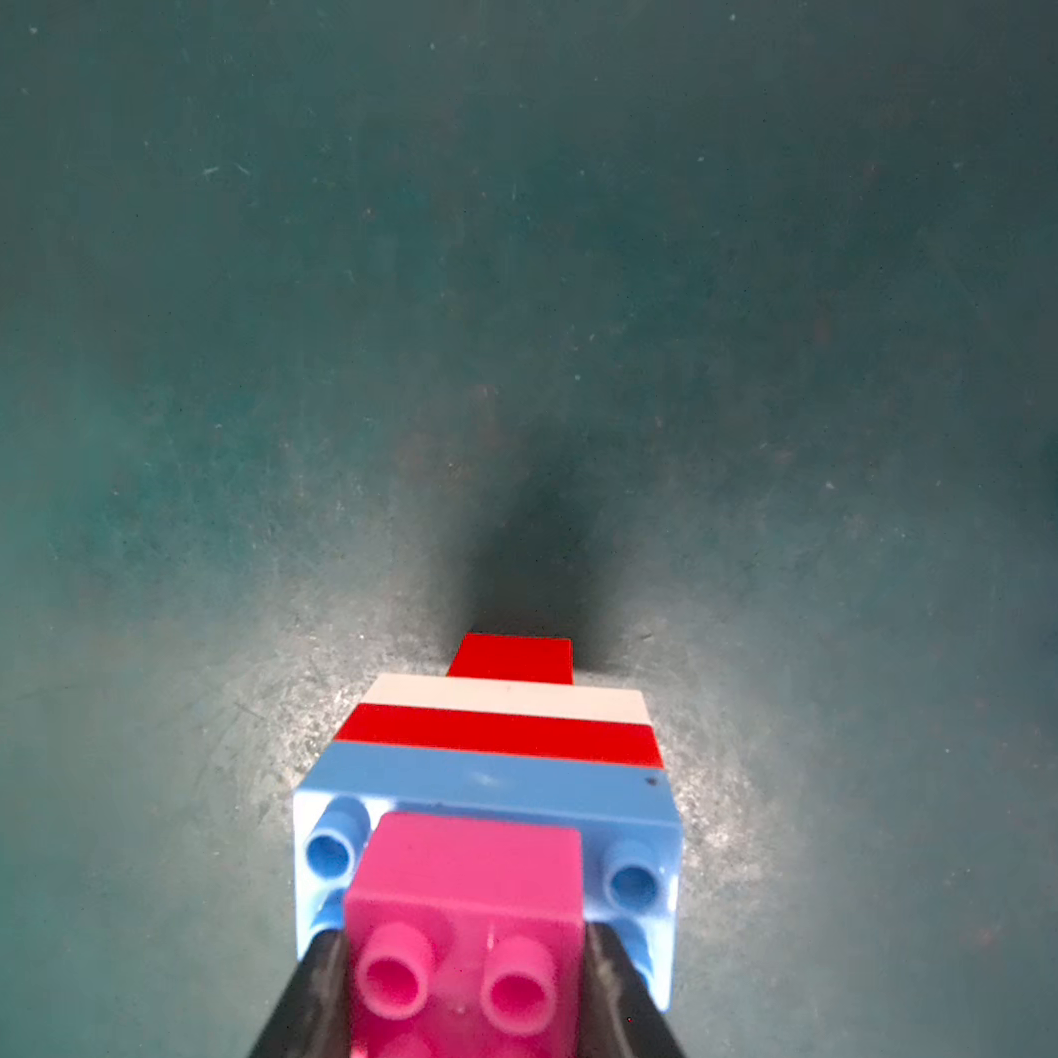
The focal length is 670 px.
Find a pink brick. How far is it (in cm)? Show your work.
Pixel: (467, 893)
Edge pixels: (353, 970), (578, 984)
Span in pixels = sqrt((578 - 353)^2 + (984 - 970)^2) = 225 px
Actual span: about 2.7 cm
Distance from the camera = focal length * actual span / span in pixels = 670 * 2.7 / 225 = 8.0 cm
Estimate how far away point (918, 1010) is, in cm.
20.7
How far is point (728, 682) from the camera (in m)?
0.197
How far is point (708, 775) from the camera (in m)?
0.203
